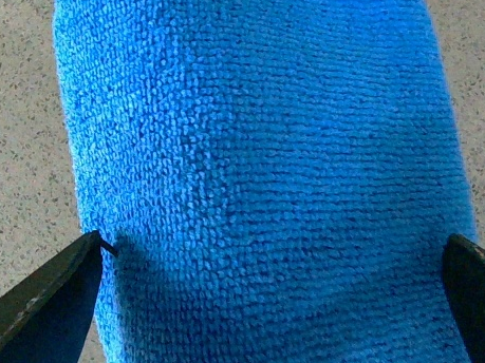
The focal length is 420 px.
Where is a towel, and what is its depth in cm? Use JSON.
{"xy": [261, 166], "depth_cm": 9.1}
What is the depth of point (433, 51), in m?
0.121
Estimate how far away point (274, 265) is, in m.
0.087
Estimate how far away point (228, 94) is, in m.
0.093
